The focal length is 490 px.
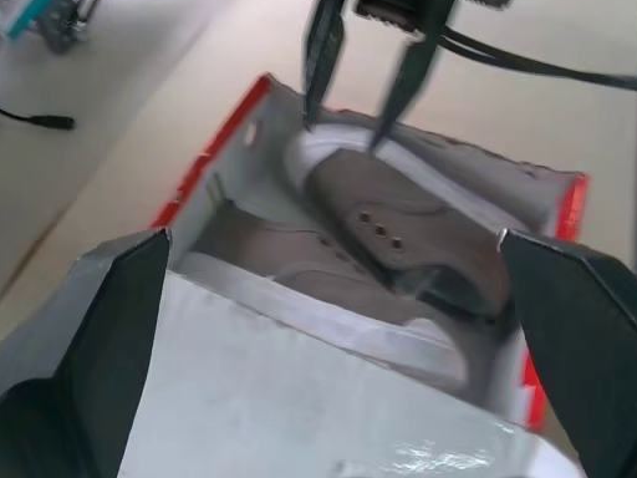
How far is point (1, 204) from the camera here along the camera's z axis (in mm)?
351

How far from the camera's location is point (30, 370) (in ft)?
0.19

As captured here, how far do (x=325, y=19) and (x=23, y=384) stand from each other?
19.5 cm

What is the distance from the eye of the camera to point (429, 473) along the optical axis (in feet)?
0.72

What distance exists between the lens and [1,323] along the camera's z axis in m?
0.31

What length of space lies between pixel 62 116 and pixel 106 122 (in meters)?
0.04

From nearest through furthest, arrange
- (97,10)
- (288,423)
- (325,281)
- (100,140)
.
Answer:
(288,423)
(325,281)
(100,140)
(97,10)

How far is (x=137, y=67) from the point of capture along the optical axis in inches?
16.46

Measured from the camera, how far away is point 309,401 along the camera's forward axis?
228mm

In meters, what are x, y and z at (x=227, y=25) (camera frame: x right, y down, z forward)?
(-0.085, -0.199, 0.446)

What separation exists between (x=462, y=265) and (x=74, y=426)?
24.9 cm

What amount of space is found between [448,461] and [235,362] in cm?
10.4

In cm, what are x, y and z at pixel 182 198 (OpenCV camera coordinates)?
(-7.4, -2.2, 26.3)

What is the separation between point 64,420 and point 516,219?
0.938ft

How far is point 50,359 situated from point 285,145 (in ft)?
0.92

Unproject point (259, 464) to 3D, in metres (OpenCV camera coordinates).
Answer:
(-0.028, 0.106, 0.231)

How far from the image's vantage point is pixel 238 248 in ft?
0.94

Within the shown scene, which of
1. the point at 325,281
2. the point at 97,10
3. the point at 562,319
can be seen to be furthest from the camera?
the point at 97,10

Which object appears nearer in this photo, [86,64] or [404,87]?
[404,87]

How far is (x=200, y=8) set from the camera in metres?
0.46

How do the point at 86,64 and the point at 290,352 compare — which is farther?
the point at 86,64

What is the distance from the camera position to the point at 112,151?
1.235 ft

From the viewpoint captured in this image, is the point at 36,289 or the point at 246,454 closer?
the point at 246,454
